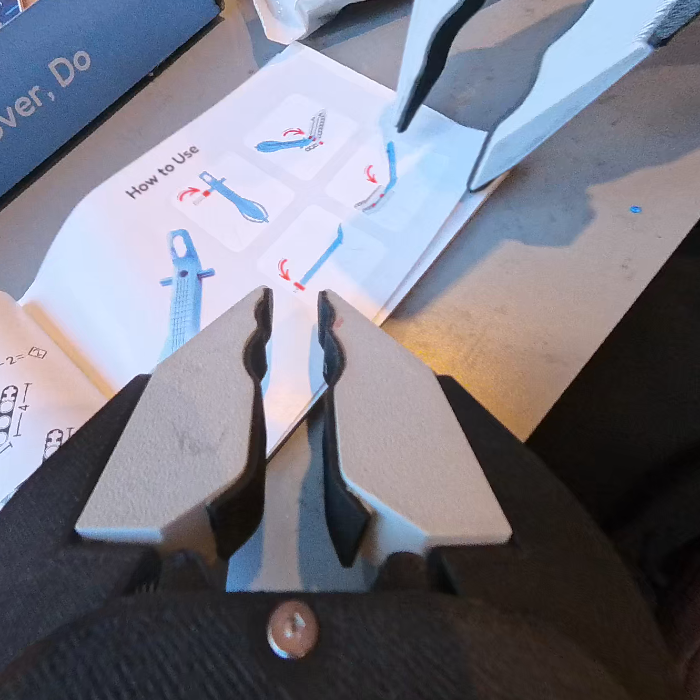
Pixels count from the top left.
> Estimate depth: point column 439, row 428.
It's 8.5cm away.
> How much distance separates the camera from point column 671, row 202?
It's roughly 19.2cm from the lens.
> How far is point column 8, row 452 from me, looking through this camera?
The depth is 12.1cm.
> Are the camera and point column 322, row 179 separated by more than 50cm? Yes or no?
no
